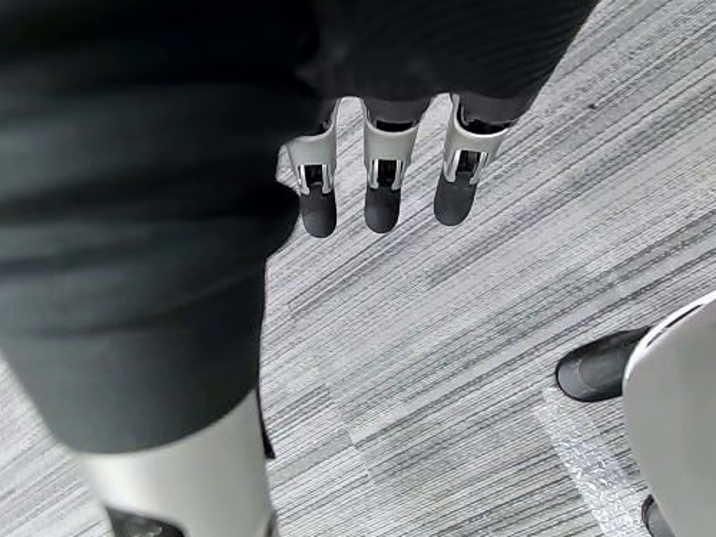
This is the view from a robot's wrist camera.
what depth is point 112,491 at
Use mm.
About 65 millimetres.
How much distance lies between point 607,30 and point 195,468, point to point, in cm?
About 64.4 centimetres, straight-line.
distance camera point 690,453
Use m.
Somewhere near 0.179 metres.
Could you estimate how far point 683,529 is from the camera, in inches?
About 7.3 inches.
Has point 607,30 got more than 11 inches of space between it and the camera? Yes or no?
Yes.
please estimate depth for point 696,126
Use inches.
Point 696,126 sits about 18.8 inches away.
